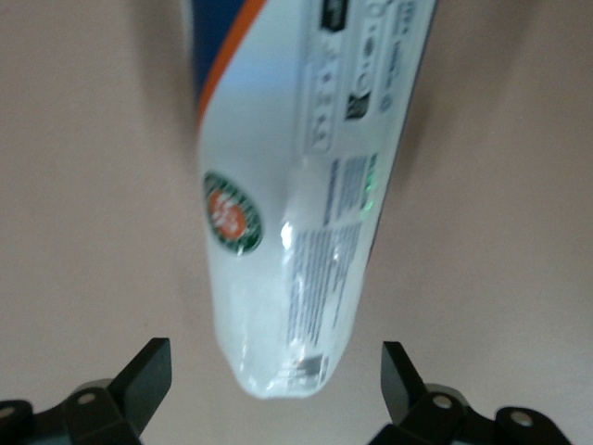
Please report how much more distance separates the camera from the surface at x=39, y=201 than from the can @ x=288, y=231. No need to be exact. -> 0.08 metres
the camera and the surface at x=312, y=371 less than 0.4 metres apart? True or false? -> True
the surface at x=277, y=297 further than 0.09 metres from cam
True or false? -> True
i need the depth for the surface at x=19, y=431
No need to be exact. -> 0.09 metres
